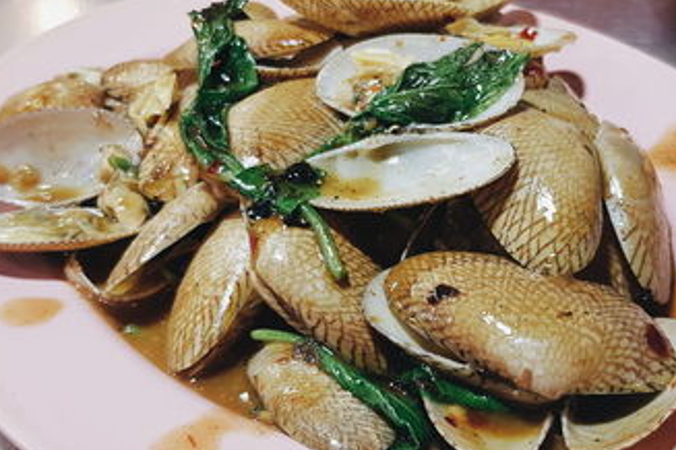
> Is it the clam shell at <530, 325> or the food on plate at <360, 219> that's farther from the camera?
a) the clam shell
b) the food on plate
b
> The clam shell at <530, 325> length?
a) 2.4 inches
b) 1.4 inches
a
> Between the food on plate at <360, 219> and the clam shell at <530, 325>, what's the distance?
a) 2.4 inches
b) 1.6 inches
a
